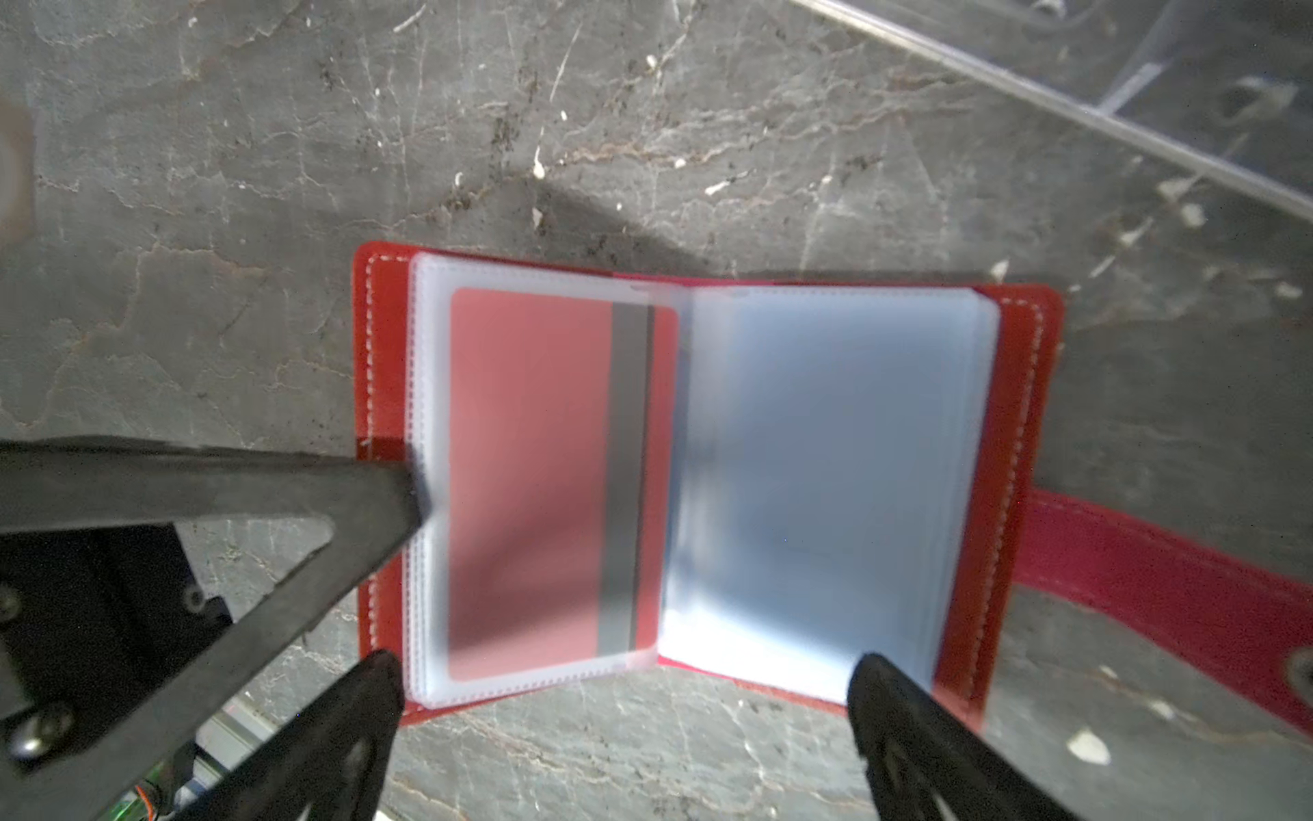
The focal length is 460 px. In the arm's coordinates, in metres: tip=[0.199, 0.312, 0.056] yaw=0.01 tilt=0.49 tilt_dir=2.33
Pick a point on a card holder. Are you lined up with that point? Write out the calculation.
Card holder: at (1023, 426)
Where the gripper would land: (661, 603)
Gap right in the picture: about 0.077 m
Gap up in the picture: about 0.046 m
Picture right, in the arm's axes = (cos(yaw), sin(yaw)) = (cos(0.01), sin(0.01)) = (1.000, 0.010)
Picture up, in the arm's axes = (-sin(yaw), cos(yaw)) = (-0.010, 1.000)
Move = gap right * picture right + gap up * picture up = 0.077 * (1.000, 0.010) + 0.046 * (-0.010, 1.000) = (0.077, 0.047) m
Goal = tip + move = (0.199, 0.312) + (0.077, 0.047) = (0.276, 0.359) m
Distance to move = sqrt(0.077^2 + 0.047^2) = 0.090 m
Lined up (within 0.02 m)? 0.090 >= 0.02, so no
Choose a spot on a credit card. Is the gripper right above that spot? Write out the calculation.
Credit card: at (532, 483)
Where the gripper would land: (661, 603)
Gap right in the picture: about -0.025 m
Gap up in the picture: about 0.034 m
Picture right, in the arm's axes = (cos(yaw), sin(yaw)) = (cos(0.01), sin(0.01)) = (1.000, 0.010)
Picture up, in the arm's axes = (-sin(yaw), cos(yaw)) = (-0.010, 1.000)
Move = gap right * picture right + gap up * picture up = -0.025 * (1.000, 0.010) + 0.034 * (-0.010, 1.000) = (-0.025, 0.034) m
Goal = tip + move = (0.199, 0.312) + (-0.025, 0.034) = (0.174, 0.346) m
Distance to move = sqrt((-0.025)^2 + 0.034^2) = 0.042 m
Lined up (within 0.02 m)? 0.042 >= 0.02, so no
